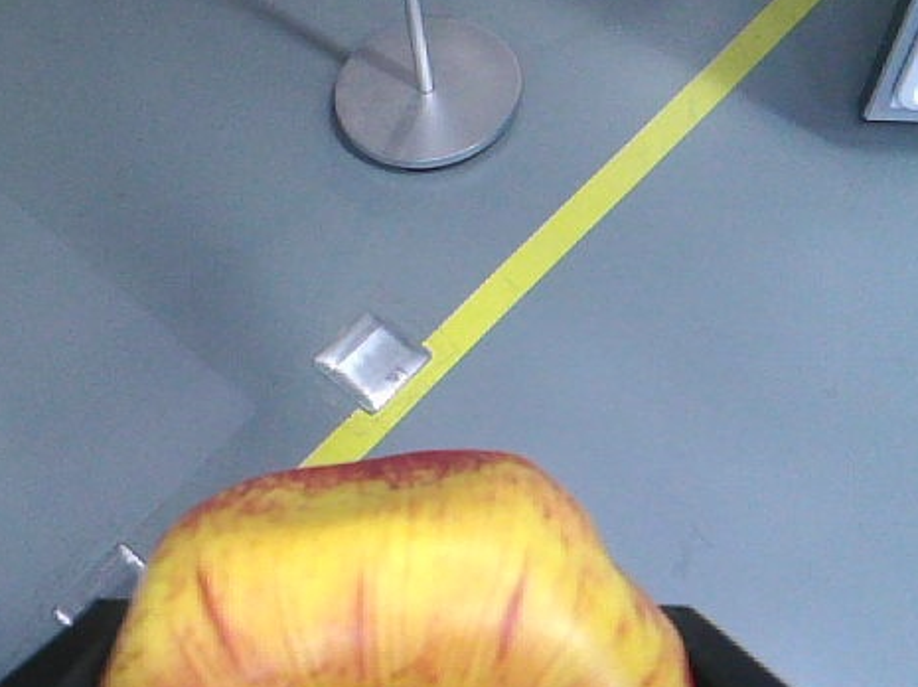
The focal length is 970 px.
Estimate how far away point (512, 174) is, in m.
1.405
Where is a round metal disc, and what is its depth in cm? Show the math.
Pixel: (403, 127)
Endpoints: (337, 119), (520, 70)
Size in the image = √((520 − 337)² + (119 − 70)²) = 189 px
Real size ≈ 28.0 cm
Distance = focal length × real size ÷ size in the image = 970 × 28.0 ÷ 189 = 143.7 cm
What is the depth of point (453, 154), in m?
1.399
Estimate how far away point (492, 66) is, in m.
1.461
